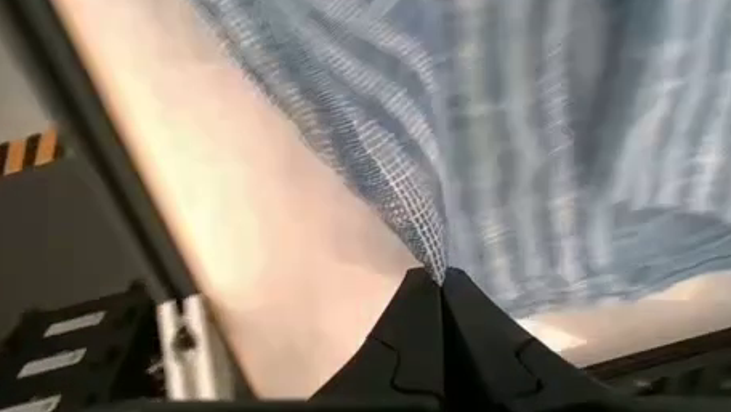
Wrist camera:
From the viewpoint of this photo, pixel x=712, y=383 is 25.9 cm away.
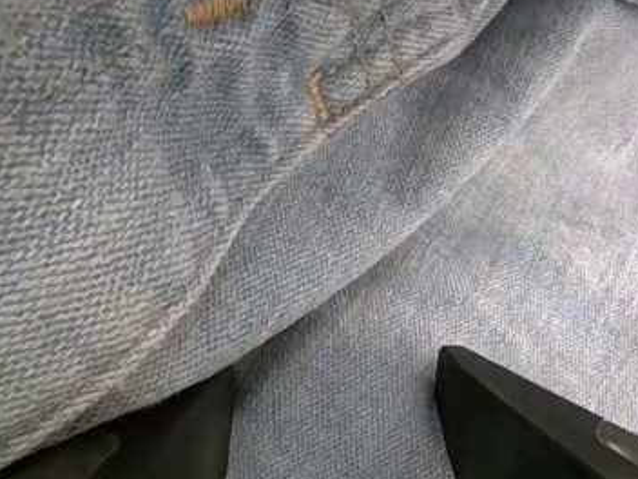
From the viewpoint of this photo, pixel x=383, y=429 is 10.3 cm away.
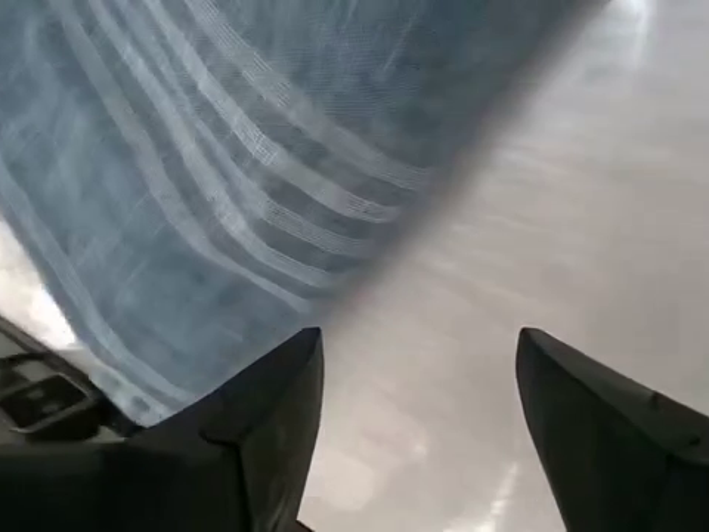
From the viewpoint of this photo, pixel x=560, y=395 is 8.3 cm away.
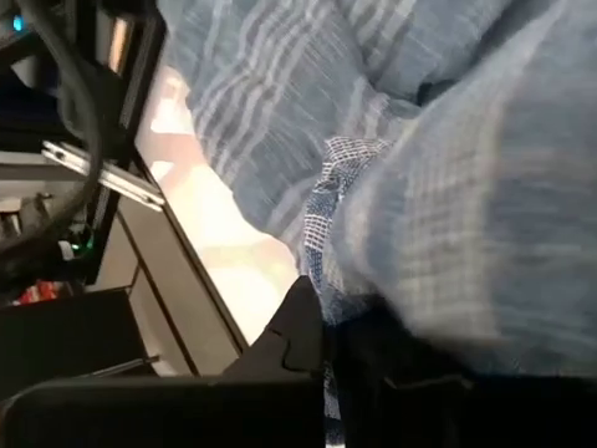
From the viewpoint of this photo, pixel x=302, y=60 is 26.6 cm away.
